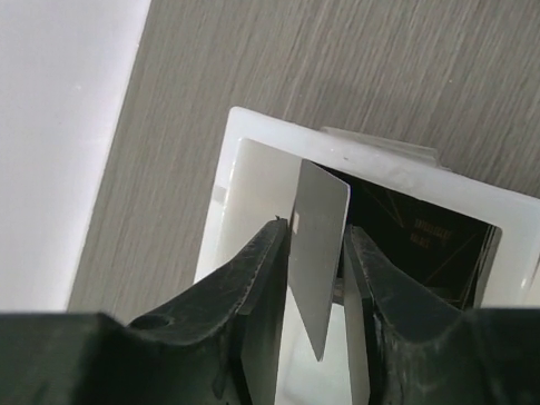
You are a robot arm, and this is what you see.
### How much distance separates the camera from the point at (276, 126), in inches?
6.9 inches

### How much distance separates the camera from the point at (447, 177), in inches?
5.3 inches

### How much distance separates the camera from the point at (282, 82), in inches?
10.6 inches

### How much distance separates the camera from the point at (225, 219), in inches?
7.6 inches

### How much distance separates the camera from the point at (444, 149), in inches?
8.3 inches

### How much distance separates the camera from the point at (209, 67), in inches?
12.1 inches

